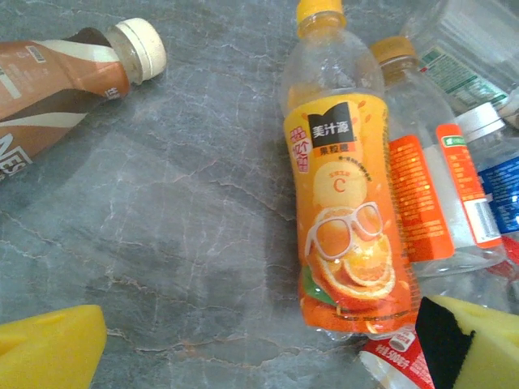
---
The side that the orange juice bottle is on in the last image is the right.
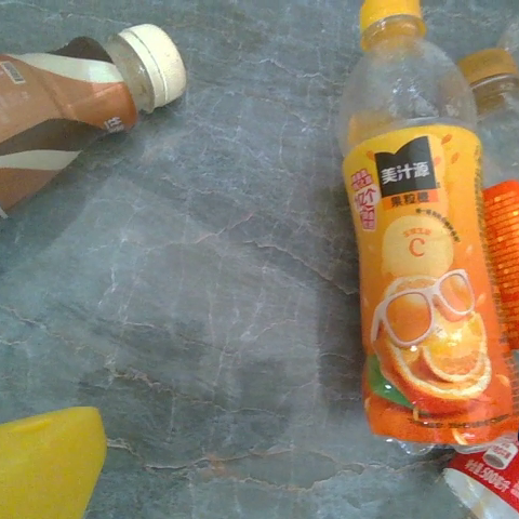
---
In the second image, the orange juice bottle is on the right.
